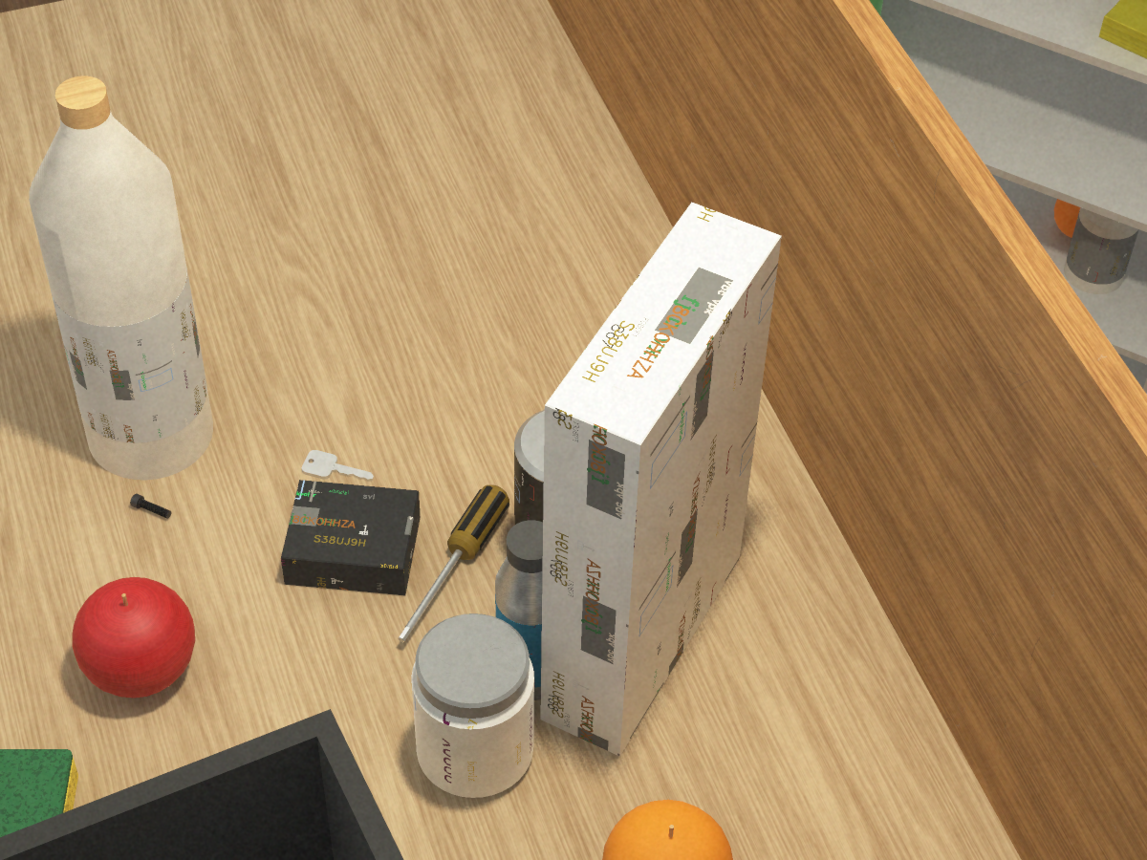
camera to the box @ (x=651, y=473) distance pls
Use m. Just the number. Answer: 1.14
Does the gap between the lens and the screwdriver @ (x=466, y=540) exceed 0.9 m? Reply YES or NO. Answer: YES
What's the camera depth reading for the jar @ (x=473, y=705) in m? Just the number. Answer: 1.23
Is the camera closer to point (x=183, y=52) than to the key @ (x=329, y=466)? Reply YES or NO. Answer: NO
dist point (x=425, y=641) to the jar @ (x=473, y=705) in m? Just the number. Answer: 0.05
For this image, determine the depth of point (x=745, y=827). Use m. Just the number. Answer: 1.30
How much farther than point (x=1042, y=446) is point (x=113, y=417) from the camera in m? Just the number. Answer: 0.30
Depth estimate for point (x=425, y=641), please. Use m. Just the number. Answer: 1.26
